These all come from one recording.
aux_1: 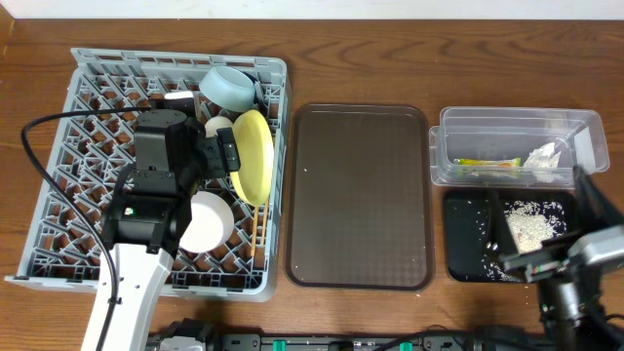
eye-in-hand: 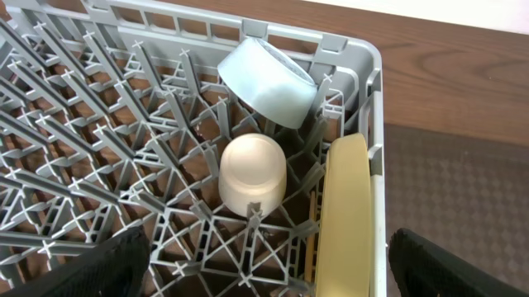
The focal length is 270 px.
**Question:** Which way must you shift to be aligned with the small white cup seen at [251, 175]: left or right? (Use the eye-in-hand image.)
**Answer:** Left, no doubt.

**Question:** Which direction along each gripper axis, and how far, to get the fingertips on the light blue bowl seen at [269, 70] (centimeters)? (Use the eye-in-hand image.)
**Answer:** 0.3 centimetres right, 2.7 centimetres up and 19.0 centimetres forward.

